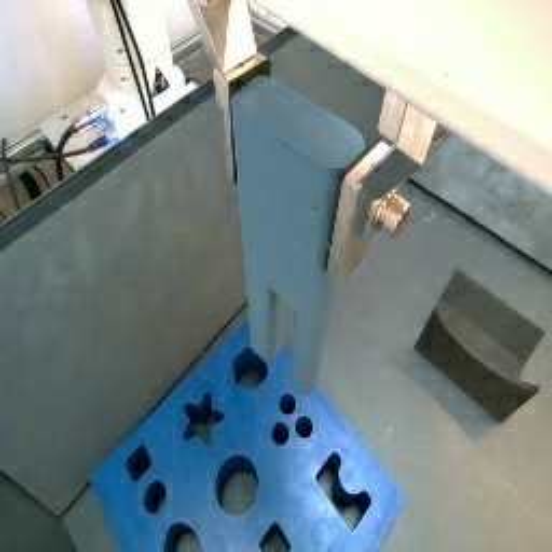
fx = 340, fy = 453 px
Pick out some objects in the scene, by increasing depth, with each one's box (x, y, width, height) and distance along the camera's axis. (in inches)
1. blue board with holes: [93, 326, 310, 226], 14.2 in
2. dark gray curved block: [416, 270, 127, 150], 18.0 in

